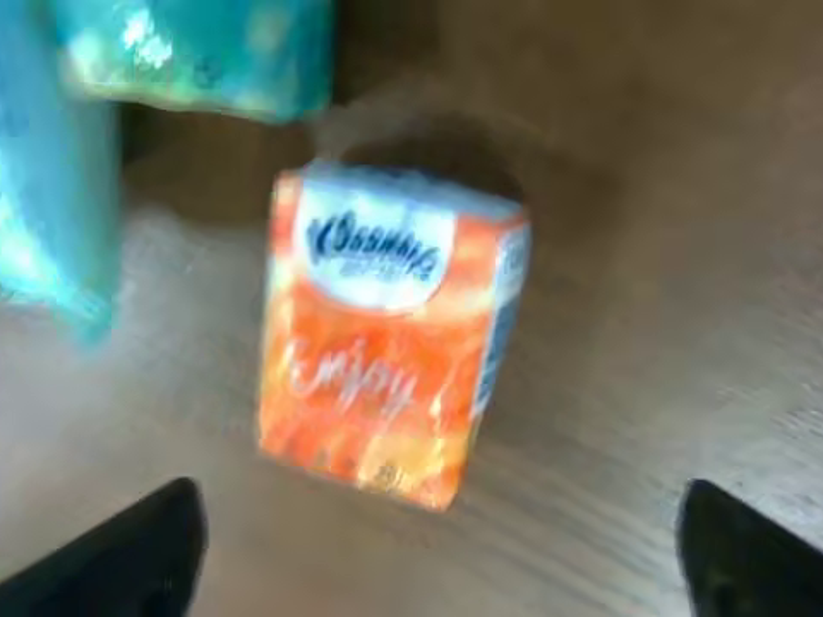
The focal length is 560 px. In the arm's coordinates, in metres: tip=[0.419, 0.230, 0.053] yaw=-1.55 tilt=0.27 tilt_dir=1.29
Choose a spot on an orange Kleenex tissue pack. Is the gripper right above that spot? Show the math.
Orange Kleenex tissue pack: at (390, 335)
Where the gripper would land: (473, 413)
Offset right in the image ≈ -0.018 m
Offset up in the image ≈ 0.018 m
Image right, in the arm's axes = (cos(yaw), sin(yaw)) = (cos(-1.55), sin(-1.55)) = (0.021, -1.000)
Image up, in the arm's axes = (-sin(yaw), cos(yaw)) = (1.000, 0.021)
Move = offset right * image right + offset up * image up = -0.018 * (0.021, -1.000) + 0.018 * (1.000, 0.021) = (0.018, 0.018) m
Target = tip + move = (0.419, 0.230) + (0.018, 0.018) = (0.437, 0.248) m
Distance to move = sqrt(0.018^2 + 0.018^2) = 0.025 m
Lined up (within 0.02 m)? 0.025 >= 0.02, so no
